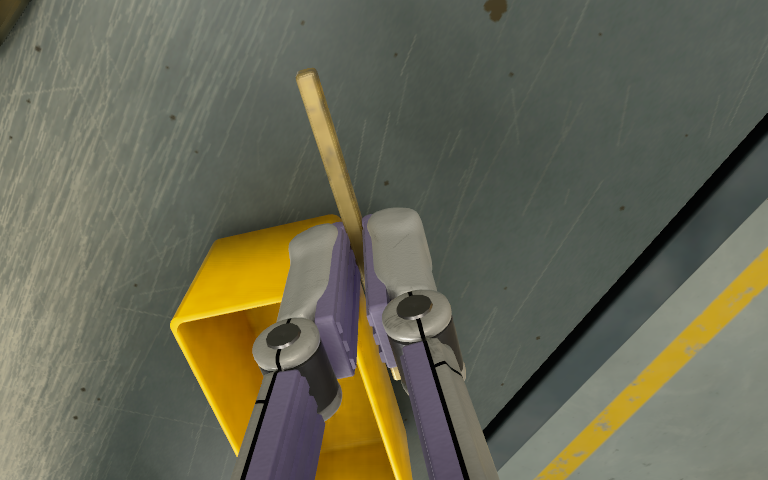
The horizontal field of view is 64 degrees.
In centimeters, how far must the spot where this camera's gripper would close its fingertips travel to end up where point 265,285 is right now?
6.8

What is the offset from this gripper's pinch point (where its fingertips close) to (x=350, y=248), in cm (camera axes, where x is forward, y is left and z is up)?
(1.1, 0.3, 0.7)

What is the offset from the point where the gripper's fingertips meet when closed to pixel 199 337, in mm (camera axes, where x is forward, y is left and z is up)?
(70, 55, -22)

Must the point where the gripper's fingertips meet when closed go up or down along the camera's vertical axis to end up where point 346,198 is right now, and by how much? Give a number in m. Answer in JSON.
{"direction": "up", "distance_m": 0.018}

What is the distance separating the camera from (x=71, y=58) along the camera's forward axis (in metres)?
0.195

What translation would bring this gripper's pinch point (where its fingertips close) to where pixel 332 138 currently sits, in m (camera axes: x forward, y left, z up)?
(-0.003, 0.006, 0.030)

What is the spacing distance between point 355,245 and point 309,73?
40 millimetres

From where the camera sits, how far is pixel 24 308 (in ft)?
0.797

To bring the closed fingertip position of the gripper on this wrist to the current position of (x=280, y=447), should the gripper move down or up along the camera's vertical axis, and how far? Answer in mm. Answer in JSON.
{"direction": "down", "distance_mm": 20}

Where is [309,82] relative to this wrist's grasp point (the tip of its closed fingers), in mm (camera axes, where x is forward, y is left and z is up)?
(-9, 10, 40)

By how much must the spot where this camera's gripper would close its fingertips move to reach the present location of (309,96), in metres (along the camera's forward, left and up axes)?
(-0.008, 0.010, 0.038)

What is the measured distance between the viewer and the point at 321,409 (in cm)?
10.8

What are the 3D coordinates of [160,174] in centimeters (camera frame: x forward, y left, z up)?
(21.6, 7.9, 2.3)

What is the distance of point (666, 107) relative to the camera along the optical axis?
0.210 meters

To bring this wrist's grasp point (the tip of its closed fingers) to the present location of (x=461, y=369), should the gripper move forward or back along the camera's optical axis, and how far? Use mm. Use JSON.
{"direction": "back", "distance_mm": 21}

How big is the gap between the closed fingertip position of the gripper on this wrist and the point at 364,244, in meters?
0.009

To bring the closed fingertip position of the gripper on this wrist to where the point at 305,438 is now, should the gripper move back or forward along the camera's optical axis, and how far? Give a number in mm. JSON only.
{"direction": "back", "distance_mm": 34}

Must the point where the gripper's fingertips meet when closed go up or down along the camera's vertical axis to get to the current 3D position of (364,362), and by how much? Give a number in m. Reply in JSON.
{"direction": "down", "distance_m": 0.030}
